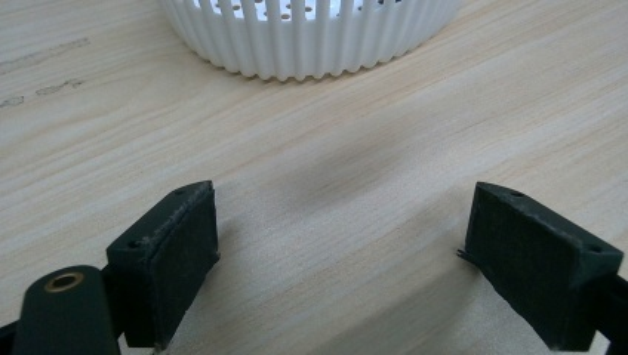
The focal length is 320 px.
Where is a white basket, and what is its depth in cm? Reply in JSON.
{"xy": [280, 39], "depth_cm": 12.0}
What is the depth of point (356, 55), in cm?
13.4
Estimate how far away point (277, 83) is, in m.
0.144
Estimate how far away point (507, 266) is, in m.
0.077
